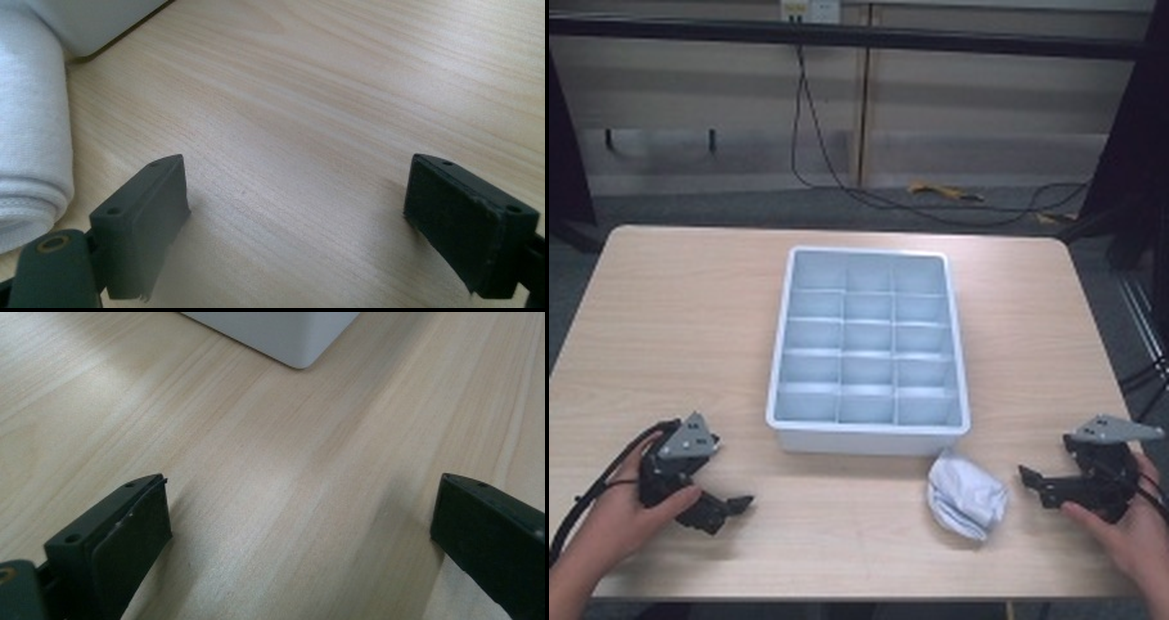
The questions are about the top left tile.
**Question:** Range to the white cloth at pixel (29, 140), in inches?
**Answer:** 3.4 in

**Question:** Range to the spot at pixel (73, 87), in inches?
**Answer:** 5.1 in

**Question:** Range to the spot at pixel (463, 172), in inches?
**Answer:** 3.0 in

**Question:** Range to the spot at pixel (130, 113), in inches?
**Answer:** 4.8 in

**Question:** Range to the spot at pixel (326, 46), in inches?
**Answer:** 5.7 in

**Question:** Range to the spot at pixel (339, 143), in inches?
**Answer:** 4.6 in

